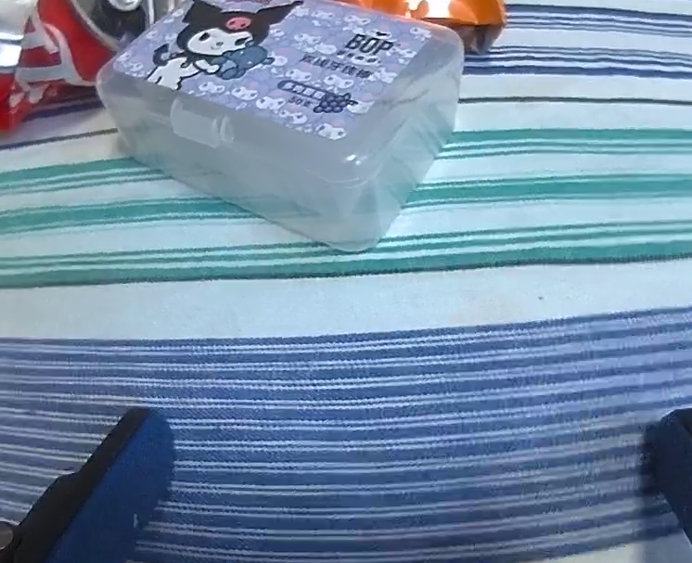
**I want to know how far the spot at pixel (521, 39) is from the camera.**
I'd estimate 17.2 centimeters.

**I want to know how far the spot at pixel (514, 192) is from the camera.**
I'd estimate 13.7 centimeters.

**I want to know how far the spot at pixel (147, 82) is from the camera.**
I'd estimate 13.1 centimeters.

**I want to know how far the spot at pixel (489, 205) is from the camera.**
I'd estimate 13.6 centimeters.

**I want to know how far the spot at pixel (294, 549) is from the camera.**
I'd estimate 10.0 centimeters.

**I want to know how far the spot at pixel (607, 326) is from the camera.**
I'd estimate 11.6 centimeters.

